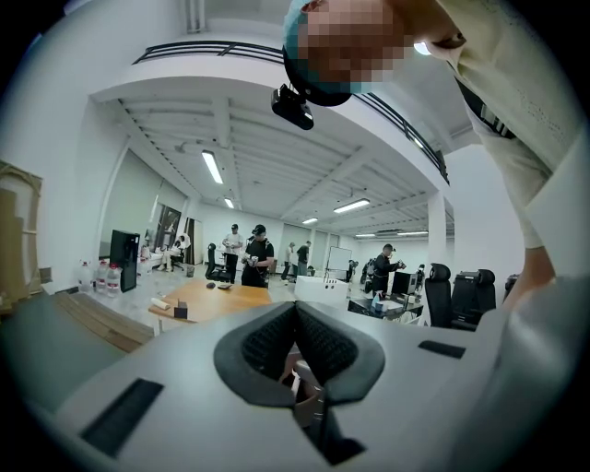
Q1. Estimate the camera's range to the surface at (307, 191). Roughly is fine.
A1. About 385 cm from the camera.

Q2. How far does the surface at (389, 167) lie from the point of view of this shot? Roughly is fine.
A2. It's 204 cm away.

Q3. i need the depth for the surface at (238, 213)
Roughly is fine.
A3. 607 cm.

